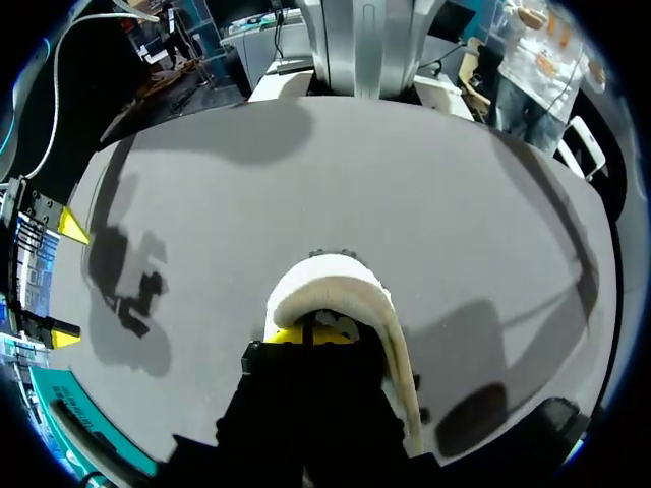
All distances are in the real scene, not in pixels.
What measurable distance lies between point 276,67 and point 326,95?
1.063ft

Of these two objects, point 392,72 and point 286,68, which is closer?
point 392,72

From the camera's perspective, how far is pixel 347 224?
0.207m

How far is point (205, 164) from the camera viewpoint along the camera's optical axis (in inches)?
10.06

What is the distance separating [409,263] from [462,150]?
18.6 cm

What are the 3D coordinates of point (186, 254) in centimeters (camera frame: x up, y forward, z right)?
(-1.4, 21.4, -14.9)

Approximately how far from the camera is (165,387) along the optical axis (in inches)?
6.41

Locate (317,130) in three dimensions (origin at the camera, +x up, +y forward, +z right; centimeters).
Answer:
(14.4, 25.3, 0.1)

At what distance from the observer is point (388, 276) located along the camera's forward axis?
0.613 ft

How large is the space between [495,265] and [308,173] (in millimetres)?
236

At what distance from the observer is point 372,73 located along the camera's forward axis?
43.9 centimetres

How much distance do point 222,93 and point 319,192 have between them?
2110mm

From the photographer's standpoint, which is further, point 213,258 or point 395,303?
point 213,258

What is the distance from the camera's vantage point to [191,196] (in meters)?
0.240

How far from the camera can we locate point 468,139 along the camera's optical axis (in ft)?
0.758

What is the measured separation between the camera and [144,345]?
181 millimetres

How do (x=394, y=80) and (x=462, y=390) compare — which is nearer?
(x=462, y=390)

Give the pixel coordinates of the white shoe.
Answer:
(336, 286)
